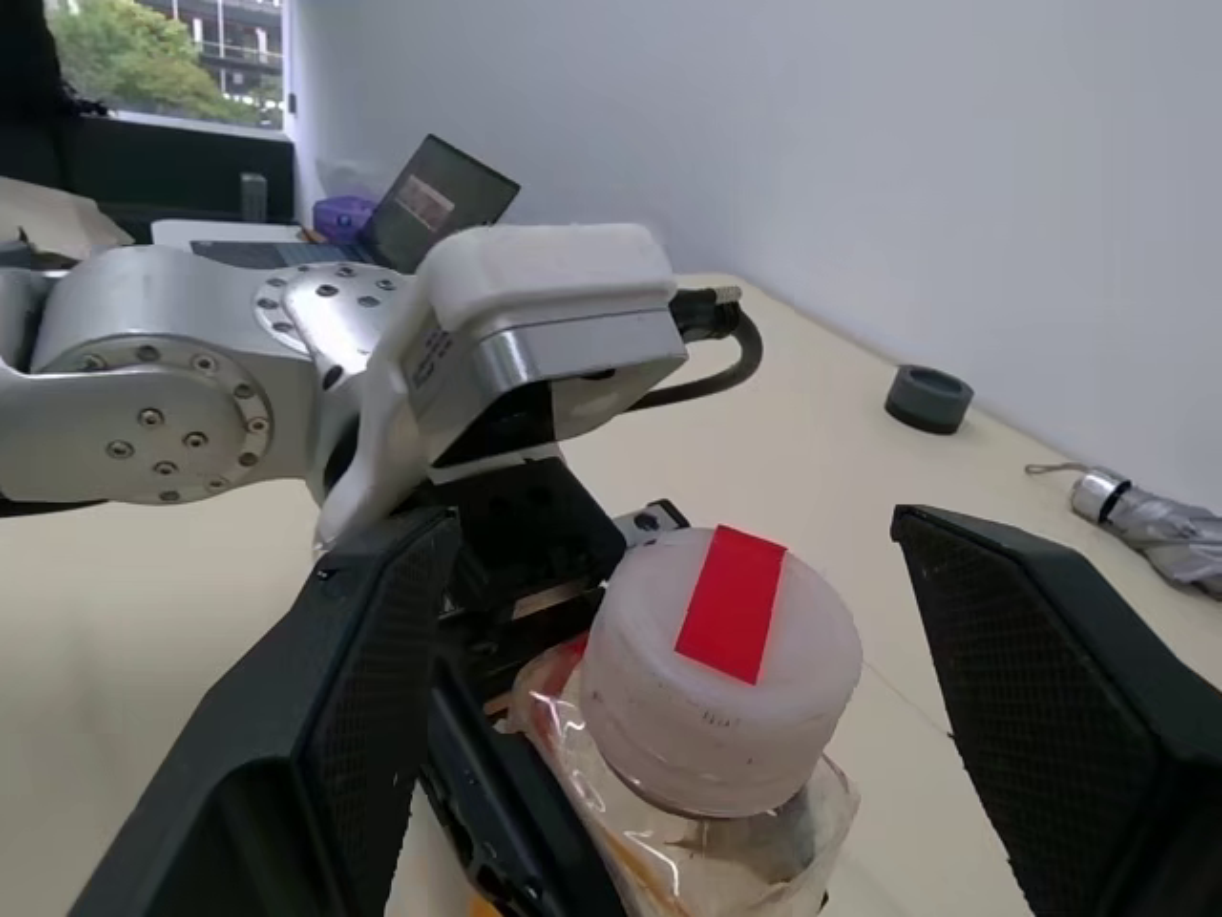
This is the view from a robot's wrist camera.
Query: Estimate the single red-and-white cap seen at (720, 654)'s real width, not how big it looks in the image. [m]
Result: A gripper closing on the single red-and-white cap seen at (720, 654) needs an opening of about 0.036 m.
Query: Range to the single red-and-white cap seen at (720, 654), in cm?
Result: Along the camera's viewing axis, the single red-and-white cap seen at (720, 654) is 10.3 cm out.
